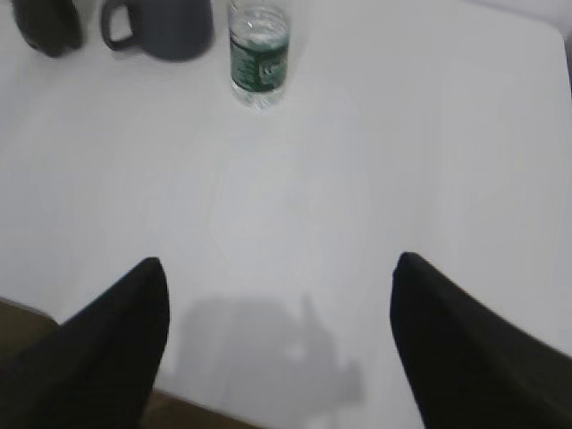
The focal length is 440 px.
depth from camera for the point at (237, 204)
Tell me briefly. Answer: Depth: 386 millimetres.
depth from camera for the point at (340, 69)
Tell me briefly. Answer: Depth: 500 millimetres.
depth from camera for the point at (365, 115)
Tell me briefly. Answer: Depth: 461 millimetres.
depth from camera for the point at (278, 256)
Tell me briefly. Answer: Depth: 361 millimetres.
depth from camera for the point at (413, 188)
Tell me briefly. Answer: Depth: 411 millimetres.
